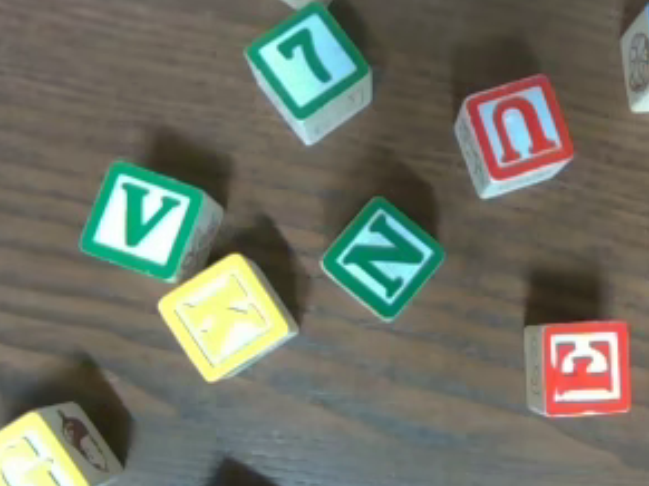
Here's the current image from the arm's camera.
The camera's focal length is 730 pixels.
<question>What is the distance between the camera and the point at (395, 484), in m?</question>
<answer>Roughly 0.25 m.</answer>
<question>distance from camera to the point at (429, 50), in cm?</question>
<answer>Somewhere near 27 cm.</answer>
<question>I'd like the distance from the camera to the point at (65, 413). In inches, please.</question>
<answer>Roughly 10 in from the viewpoint.</answer>
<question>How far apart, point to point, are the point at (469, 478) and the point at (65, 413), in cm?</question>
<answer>I get 14 cm.</answer>
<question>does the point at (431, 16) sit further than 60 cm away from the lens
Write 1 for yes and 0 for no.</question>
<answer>0</answer>
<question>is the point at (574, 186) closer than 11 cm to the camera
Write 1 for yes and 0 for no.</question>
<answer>0</answer>
